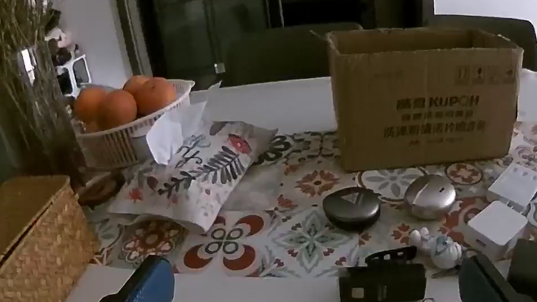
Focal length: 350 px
- If the black round case at (351,208) rested centered on top of the open cardboard box at (424,100), would it hide the open cardboard box at (424,100) from a camera looking straight down?
- no
- Using clock directions with 12 straight ahead, is the open cardboard box at (424,100) nearer 9 o'clock or 3 o'clock for someone in front of the camera facing it?
- 9 o'clock
